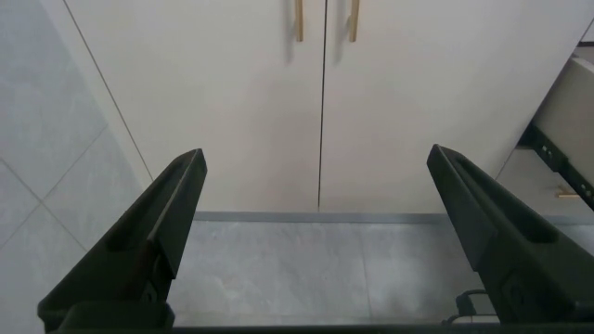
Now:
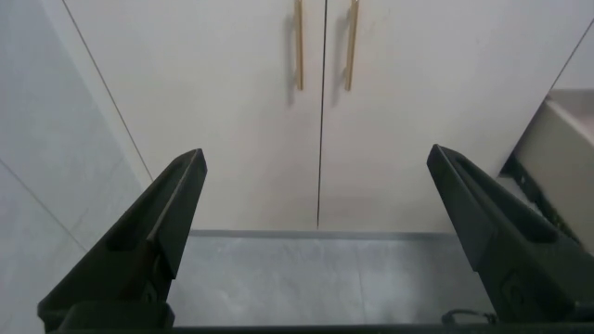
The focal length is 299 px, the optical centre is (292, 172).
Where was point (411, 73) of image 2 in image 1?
[423, 25]
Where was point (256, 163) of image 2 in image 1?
[252, 134]
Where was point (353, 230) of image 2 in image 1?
[356, 211]
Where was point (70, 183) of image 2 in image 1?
[44, 146]
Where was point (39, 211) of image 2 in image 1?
[6, 173]
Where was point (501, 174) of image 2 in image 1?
[518, 146]
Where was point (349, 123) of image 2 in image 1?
[353, 86]
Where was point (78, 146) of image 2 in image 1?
[54, 107]
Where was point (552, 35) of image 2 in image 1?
out of view
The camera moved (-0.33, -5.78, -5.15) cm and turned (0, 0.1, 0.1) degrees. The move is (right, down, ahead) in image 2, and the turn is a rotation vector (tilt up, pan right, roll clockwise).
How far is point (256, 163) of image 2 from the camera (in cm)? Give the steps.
In image 1: (252, 134)
Lens distortion: small
With the camera's turn undone = (252, 134) rotated by (0, -0.1, -0.1) degrees = (251, 134)
Shift in y = 134 − 163 = -29 px
Pixels from centre = 134 − 172 = -38 px
Depth = (focal length × move down − pixels from centre × move ahead) ÷ shift = (299 × (-5.78) − (-38) × (-5.15)) ÷ (-29) = (-1728.22 − 195.7) ÷ (-29) = -1923.92 ÷ (-29) = 66.3 cm
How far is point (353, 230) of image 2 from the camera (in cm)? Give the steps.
In image 1: (356, 211)
Lens distortion: small
With the camera's turn undone = (356, 211) rotated by (0, -0.1, -0.1) degrees = (356, 211)
Shift in y = 211 − 230 = -19 px
Pixels from centre = 211 − 172 = 39 px
Depth = (focal length × move down − pixels from centre × move ahead) ÷ shift = (299 × (-5.78) − 39 × (-5.15)) ÷ (-19) = (-1728.22 − (-200.85)) ÷ (-19) = -1527.37 ÷ (-19) = 80.4 cm
